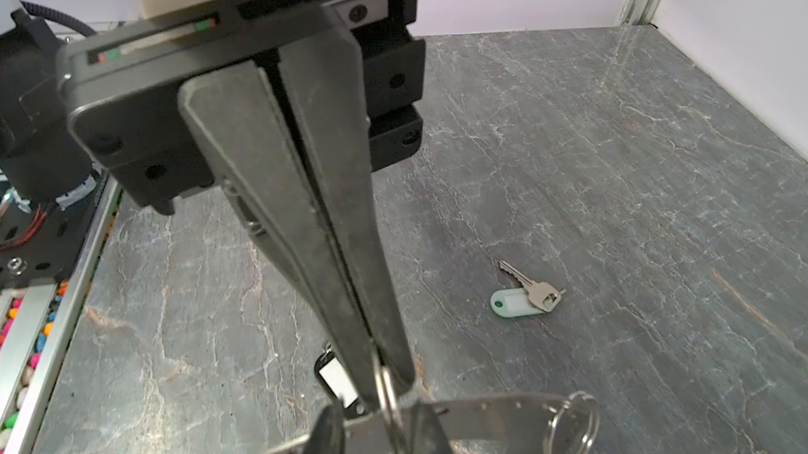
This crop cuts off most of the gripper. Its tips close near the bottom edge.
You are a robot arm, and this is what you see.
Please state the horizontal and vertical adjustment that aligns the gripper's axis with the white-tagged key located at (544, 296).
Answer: 13.8cm right, then 14.6cm down
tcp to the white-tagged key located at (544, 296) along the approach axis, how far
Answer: 20.8cm
